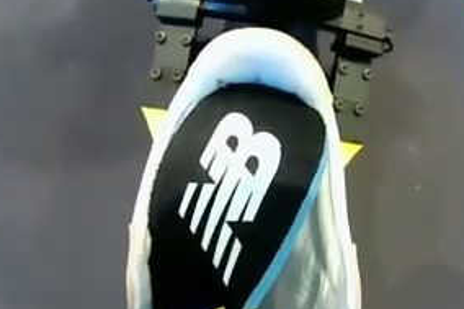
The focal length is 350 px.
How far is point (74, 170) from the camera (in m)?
0.23
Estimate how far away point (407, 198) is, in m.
0.22
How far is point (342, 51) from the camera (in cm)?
16.6
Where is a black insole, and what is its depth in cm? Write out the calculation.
Pixel: (242, 205)
Edge pixels: (154, 184), (282, 244)
Size in the image = sqrt((282 - 154)^2 + (244 - 184)^2) = 141 px
Physical size: about 4.7 cm
Distance from the camera = focal length * physical size / size in the image = 350 * 4.7 / 141 = 11.7 cm
